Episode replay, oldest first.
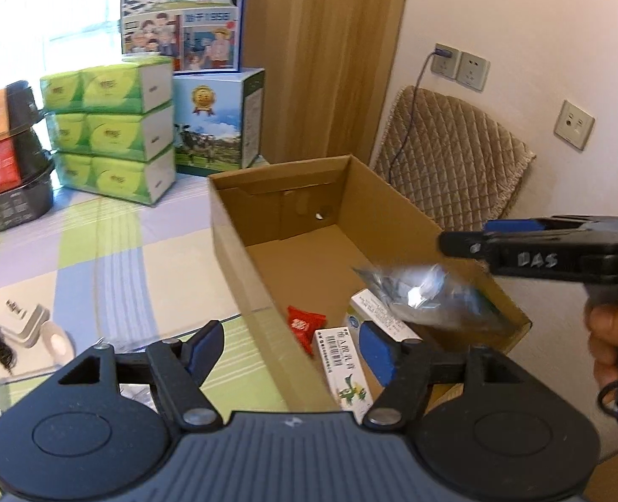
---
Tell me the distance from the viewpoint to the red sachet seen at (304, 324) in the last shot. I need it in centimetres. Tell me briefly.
Close to 35.3 cm.

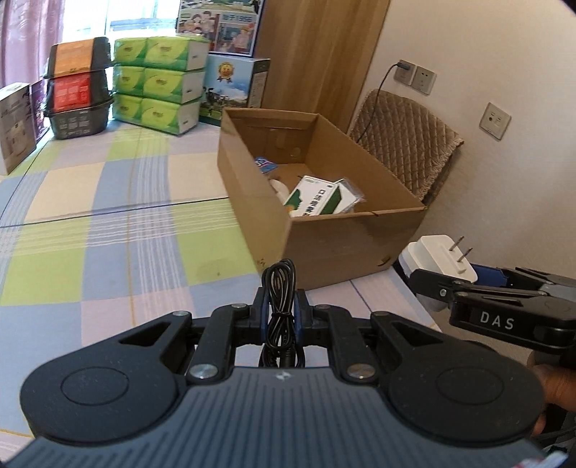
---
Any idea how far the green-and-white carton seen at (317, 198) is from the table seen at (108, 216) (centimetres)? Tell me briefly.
Around 33.1 cm, point to point.

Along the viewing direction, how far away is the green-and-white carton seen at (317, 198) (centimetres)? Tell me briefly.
34.6 cm from the camera.

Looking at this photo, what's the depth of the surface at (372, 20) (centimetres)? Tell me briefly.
Estimated at 75.4 cm.

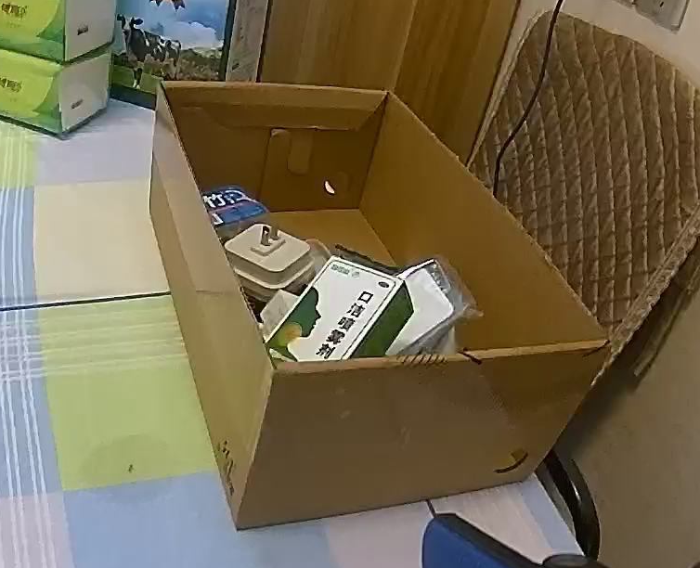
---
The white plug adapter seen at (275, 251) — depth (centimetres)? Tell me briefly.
Estimated at 54.9 cm.

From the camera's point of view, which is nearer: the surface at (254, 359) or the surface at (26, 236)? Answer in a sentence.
That's the surface at (254, 359).

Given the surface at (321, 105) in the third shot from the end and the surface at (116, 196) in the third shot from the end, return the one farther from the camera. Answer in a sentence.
The surface at (321, 105) in the third shot from the end is further away.

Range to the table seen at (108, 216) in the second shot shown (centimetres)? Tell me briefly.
About 37.3 cm from the camera.

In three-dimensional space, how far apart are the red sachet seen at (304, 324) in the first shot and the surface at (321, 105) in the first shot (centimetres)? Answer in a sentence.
The distance is about 65.0 cm.

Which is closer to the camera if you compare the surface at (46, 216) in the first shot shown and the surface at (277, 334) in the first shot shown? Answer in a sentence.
The surface at (277, 334) in the first shot shown is closest.

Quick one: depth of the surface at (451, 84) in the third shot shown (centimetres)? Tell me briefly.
Estimated at 112.6 cm.

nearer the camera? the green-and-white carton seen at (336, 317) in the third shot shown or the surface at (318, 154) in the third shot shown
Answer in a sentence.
The green-and-white carton seen at (336, 317) in the third shot shown is closer.

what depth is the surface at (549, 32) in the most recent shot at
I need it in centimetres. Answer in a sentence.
I'd say 92.8 cm.

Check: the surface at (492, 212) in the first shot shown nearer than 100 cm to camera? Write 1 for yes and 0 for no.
1

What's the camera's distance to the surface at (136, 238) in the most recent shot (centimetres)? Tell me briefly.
Roughly 57.7 cm from the viewpoint.

